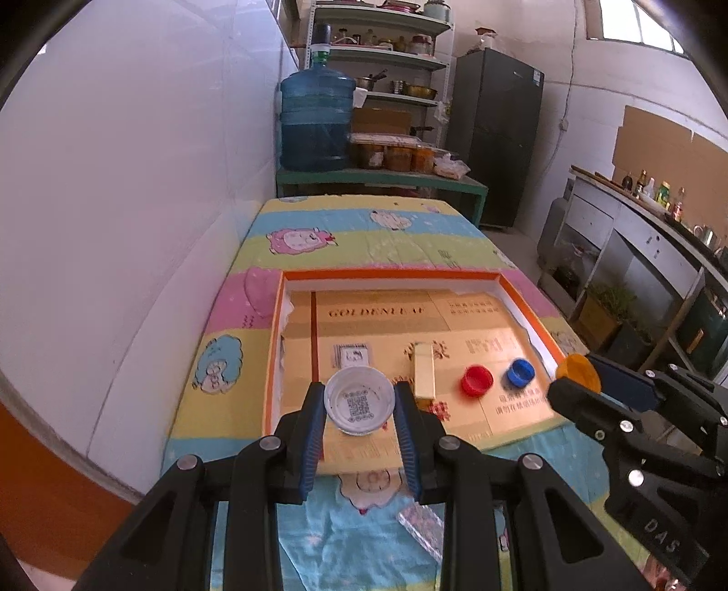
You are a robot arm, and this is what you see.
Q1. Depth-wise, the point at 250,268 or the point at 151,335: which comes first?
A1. the point at 151,335

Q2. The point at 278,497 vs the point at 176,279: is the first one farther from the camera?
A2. nope

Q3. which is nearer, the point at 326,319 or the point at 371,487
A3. the point at 371,487

